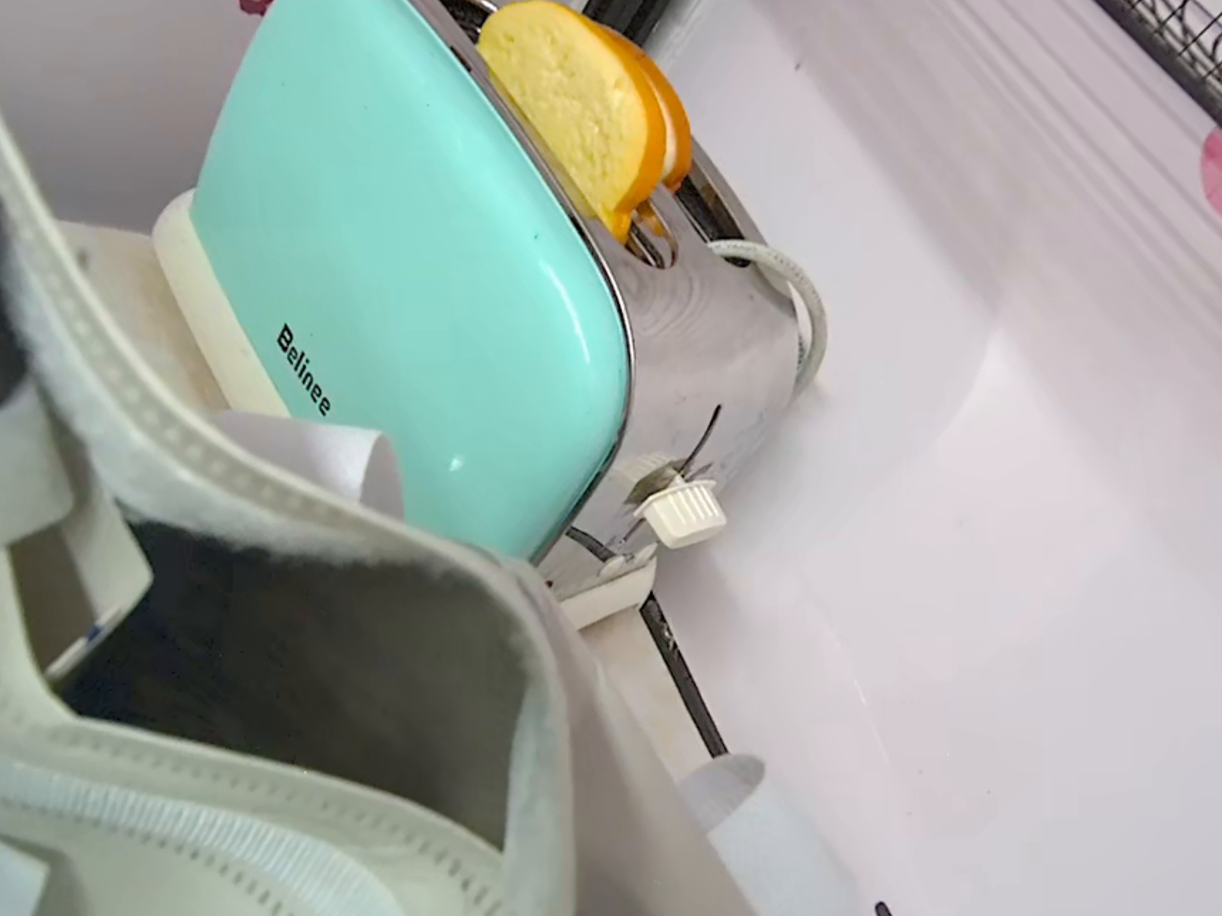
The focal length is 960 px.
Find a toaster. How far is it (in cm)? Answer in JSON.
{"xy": [403, 285], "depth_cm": 37.3}
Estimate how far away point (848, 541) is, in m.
0.500
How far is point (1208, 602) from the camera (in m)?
0.384
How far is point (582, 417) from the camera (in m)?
0.338
